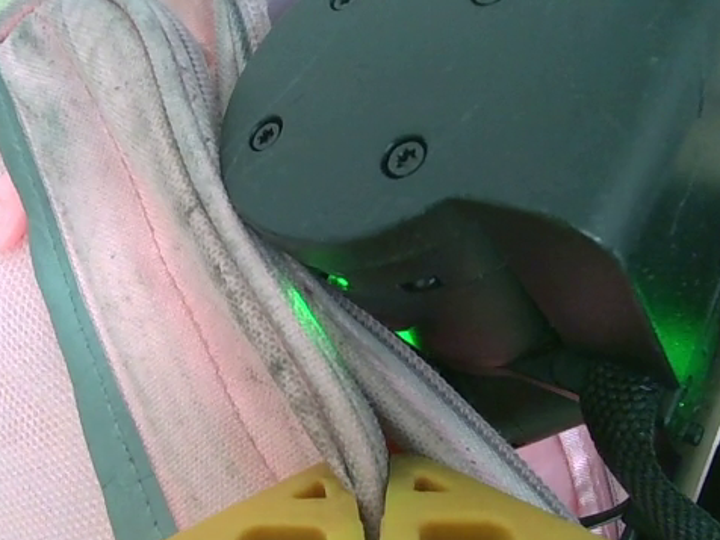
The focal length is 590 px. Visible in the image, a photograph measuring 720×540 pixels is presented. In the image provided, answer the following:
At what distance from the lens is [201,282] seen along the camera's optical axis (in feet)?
0.304

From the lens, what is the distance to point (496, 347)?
95mm

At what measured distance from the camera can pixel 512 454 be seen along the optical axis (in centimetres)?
8.7

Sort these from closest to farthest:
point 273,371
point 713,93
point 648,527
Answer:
point 713,93, point 273,371, point 648,527

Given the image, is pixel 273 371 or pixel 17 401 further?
pixel 17 401

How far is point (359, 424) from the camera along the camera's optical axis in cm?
8.0

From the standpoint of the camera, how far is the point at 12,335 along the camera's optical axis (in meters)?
0.126

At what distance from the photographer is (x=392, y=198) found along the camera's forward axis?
0.215 feet

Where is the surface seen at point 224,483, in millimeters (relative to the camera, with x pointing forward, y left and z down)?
(97, 22, 35)

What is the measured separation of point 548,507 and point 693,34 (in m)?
0.064

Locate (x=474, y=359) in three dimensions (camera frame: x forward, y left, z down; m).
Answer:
(0.100, -0.019, 0.015)

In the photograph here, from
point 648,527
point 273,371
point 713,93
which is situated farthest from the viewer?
point 648,527

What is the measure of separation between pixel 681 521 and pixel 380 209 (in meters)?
0.081

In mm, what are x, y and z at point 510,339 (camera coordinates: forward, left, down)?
(93, -24, 11)

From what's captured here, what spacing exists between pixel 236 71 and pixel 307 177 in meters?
0.038

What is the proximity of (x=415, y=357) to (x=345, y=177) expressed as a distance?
0.031m

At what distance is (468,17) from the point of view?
0.234 feet

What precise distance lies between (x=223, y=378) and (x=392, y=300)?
0.033 meters

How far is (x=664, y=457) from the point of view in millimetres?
102

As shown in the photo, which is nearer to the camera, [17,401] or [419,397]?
[419,397]

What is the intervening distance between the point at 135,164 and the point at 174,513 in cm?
6.0

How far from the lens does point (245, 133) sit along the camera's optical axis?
0.275 ft

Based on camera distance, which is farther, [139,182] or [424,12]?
[139,182]
